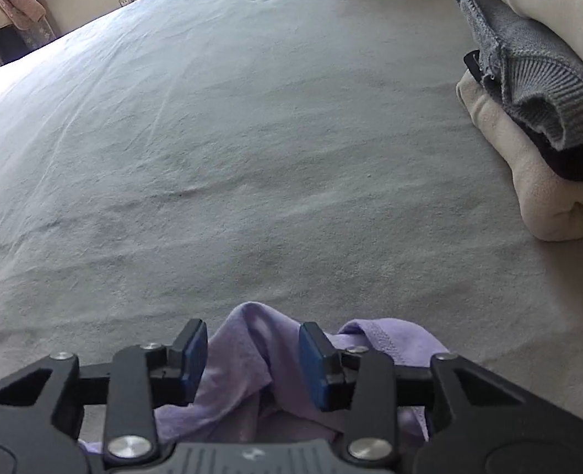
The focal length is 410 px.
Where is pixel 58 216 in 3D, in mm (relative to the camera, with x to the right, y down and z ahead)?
(-233, -20, 364)

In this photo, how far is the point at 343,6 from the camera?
1.699ft

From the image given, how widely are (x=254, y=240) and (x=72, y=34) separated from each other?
131.0cm

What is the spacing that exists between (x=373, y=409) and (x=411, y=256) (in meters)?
0.168

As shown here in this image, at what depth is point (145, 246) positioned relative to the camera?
0.299 m

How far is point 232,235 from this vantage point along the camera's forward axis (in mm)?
278

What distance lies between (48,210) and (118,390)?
1.267 ft

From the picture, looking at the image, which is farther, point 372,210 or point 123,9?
point 123,9

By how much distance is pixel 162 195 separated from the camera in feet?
1.100

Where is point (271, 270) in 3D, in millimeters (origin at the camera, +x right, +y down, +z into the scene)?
(-12, 20, 252)

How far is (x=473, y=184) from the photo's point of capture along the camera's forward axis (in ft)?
0.815

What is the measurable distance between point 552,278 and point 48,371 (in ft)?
0.752

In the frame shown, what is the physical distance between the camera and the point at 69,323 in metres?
0.267

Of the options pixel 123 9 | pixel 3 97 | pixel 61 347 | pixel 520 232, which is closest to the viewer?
pixel 520 232

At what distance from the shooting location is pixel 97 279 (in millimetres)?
290

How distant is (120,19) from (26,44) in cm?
158.1

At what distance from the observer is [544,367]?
0.540ft

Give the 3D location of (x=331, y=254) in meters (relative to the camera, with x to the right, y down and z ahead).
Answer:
(0.024, 0.010, 0.246)

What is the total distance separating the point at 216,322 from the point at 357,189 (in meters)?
0.127

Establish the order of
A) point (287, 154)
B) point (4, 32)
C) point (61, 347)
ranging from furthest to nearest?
point (4, 32) > point (287, 154) > point (61, 347)

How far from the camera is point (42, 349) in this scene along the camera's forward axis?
0.844 feet

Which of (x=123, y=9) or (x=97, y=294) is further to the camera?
(x=123, y=9)

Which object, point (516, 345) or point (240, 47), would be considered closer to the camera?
point (516, 345)
